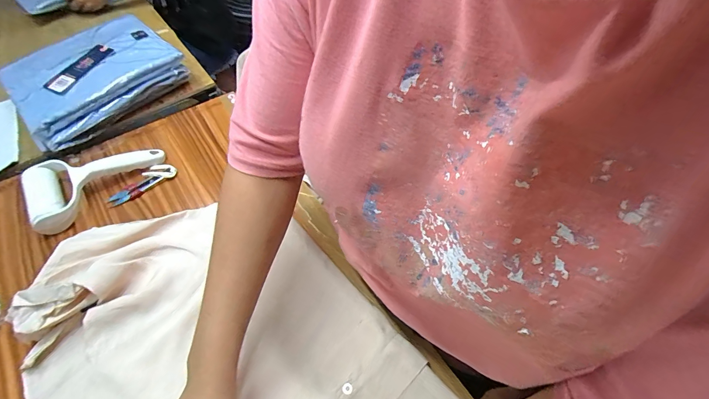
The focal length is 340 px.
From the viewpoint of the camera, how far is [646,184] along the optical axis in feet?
0.415

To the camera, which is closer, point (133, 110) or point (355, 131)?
point (355, 131)

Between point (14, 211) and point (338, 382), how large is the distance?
550 mm

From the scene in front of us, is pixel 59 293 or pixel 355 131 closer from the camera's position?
pixel 355 131

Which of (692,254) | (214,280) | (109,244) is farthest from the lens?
(109,244)

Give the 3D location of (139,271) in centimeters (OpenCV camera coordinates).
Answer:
(-27.8, 9.4, 43.3)

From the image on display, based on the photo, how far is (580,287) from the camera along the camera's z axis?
0.492 feet

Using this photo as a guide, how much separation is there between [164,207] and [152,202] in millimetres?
26

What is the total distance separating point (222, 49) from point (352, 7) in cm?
127.8

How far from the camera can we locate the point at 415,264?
9.27 inches

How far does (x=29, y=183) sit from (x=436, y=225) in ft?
2.025

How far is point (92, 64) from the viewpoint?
23.24 inches

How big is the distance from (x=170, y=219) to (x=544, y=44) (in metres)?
0.493

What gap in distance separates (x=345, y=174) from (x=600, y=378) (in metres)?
0.197

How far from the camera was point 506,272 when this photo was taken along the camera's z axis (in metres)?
0.166

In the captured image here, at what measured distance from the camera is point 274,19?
0.237 m

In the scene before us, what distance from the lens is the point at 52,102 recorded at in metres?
0.542

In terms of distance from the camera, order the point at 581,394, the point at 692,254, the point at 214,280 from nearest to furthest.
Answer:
1. the point at 692,254
2. the point at 581,394
3. the point at 214,280

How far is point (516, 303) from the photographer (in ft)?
0.558

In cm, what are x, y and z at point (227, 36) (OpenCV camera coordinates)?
(-48.2, -61.8, 127.9)

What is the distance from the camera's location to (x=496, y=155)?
154mm

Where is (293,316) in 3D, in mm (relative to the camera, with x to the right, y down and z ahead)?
(-76, 145, 417)

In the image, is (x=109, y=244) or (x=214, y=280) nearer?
(x=214, y=280)
